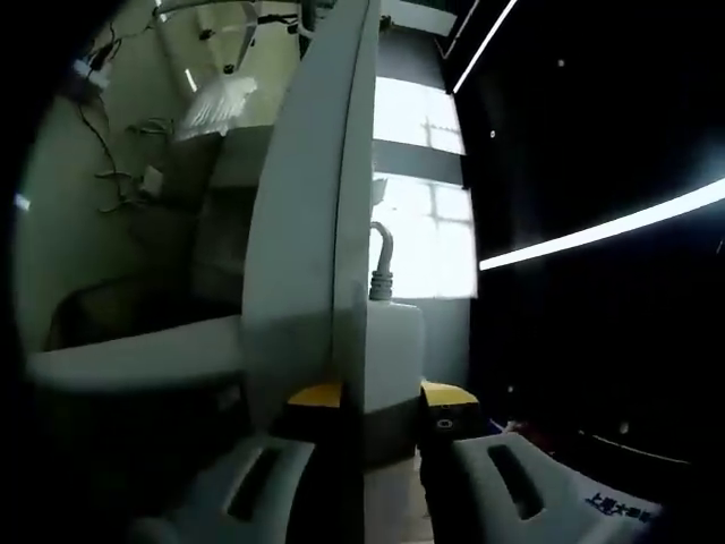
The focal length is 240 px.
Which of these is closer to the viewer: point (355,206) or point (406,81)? point (355,206)
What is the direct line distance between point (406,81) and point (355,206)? 5.02 m
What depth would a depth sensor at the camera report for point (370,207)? 0.18 m
